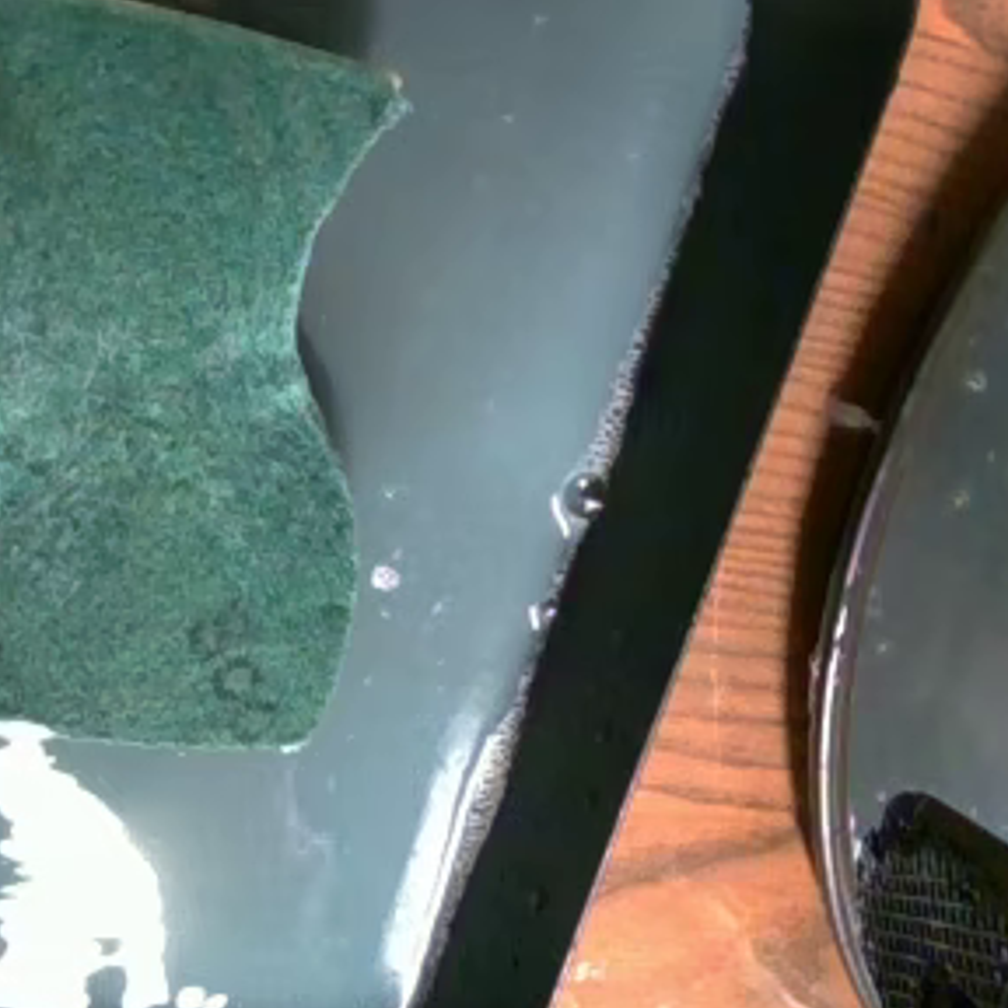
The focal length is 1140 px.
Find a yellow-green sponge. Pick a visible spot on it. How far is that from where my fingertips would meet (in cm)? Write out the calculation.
Where the fingertips would meet: pixel (409, 853), depth ~ 9.5 cm
Yellow-green sponge: pixel (134, 145), depth ~ 16.5 cm
Ahead = object depth - fingertip depth = 16.5 - 9.5 = 7.0 cm
Right of the fingertips ~ -4.1 cm
Down from the fingertips ~ -7.8 cm
Distance = sqrt(ahead**2 + right**2 + down**2) = sqrt(7.0**2 + (-4.1)**2 + (-7.8)**2) = 11.3 cm
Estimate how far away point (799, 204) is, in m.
0.198
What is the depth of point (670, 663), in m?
0.205
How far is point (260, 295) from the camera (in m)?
0.178
